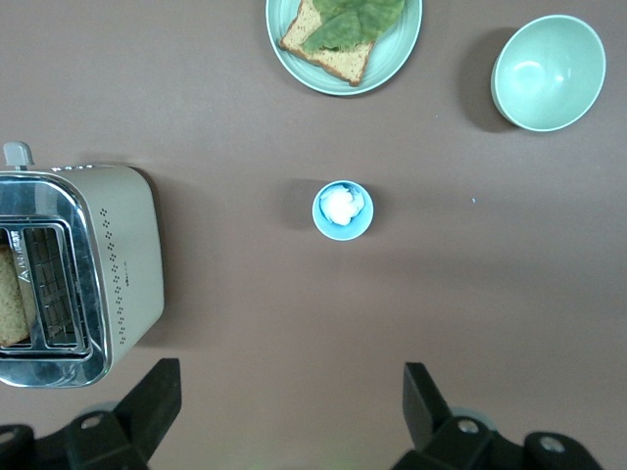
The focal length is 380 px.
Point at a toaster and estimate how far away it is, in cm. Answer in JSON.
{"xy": [79, 230], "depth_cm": 39.7}
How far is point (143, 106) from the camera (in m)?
0.536
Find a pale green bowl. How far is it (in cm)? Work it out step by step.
Position in the image: (550, 69)
Edge pixels: (512, 36), (586, 111)
Size in the image = sqrt((586 - 512)^2 + (111 - 36)^2) = 105 px
Real size: about 13.3 cm
Distance = focal length * real size / size in the image = 380 * 13.3 / 105 = 48.1 cm
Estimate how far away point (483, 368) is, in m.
0.622
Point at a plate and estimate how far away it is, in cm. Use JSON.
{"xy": [390, 53], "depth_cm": 50.6}
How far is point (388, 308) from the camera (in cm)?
60.1
